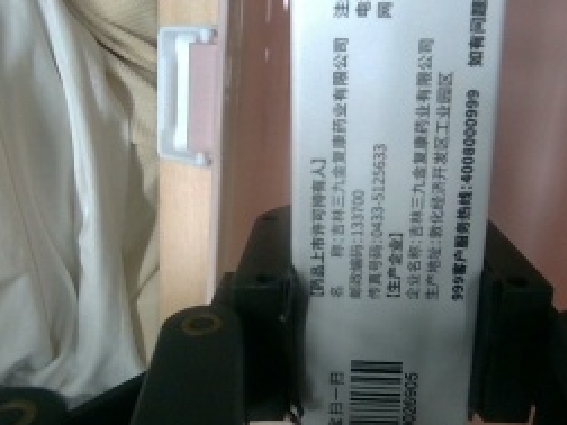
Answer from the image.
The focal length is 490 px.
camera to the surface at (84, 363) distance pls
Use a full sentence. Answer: From the lens, the surface at (84, 363) is about 14.3 inches away.
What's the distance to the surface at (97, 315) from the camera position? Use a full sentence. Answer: The surface at (97, 315) sits 13.1 inches from the camera.
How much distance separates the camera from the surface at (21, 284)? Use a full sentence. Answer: From the viewpoint of this photo, the surface at (21, 284) is 11.2 inches away.
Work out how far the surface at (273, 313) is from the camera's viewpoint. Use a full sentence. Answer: From the lens, the surface at (273, 313) is about 3.0 inches away.
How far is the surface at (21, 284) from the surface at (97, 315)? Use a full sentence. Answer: The segment joining the surface at (21, 284) and the surface at (97, 315) has a length of 2.4 inches.
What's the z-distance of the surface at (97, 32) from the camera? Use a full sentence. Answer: The surface at (97, 32) lies at roughly 11.7 inches from the camera.
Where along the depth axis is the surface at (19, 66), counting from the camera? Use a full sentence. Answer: Measured from the camera, the surface at (19, 66) is 10.8 inches away.
